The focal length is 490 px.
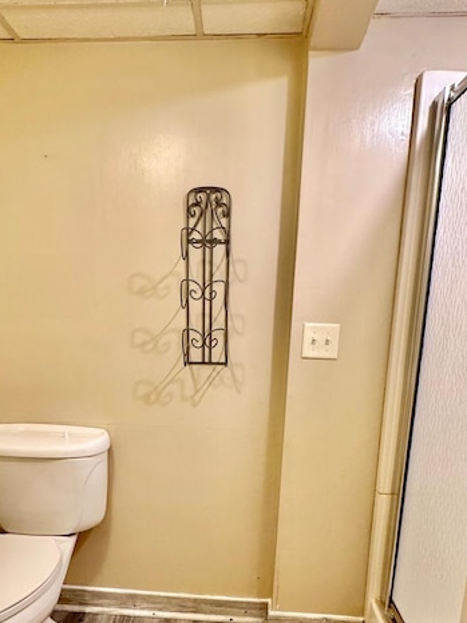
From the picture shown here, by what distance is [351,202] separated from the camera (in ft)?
5.43

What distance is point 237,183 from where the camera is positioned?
174cm

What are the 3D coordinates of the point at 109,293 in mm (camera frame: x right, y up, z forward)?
(-449, 51, 1755)

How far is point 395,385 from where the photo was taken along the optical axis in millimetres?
1627

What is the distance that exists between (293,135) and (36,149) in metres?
0.87

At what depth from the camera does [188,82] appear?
1.74 metres

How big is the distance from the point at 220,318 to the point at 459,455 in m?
0.88

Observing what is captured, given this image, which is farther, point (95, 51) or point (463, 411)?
point (95, 51)

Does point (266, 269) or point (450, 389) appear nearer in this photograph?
point (450, 389)

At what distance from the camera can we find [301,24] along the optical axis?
1.68 metres

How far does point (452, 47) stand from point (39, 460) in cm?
181

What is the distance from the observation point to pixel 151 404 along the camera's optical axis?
1.75 m

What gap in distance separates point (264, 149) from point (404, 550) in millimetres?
1404

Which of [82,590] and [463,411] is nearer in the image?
[463,411]

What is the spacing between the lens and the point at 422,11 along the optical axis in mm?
1642

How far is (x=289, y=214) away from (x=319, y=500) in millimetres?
1004

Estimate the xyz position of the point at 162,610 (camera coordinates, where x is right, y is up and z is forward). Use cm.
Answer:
(-28, -120, 175)

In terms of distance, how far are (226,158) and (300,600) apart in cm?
161

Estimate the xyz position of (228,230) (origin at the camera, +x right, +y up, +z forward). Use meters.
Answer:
(-0.02, 0.26, 1.74)

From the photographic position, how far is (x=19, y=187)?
1.76m

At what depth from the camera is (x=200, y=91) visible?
174 cm
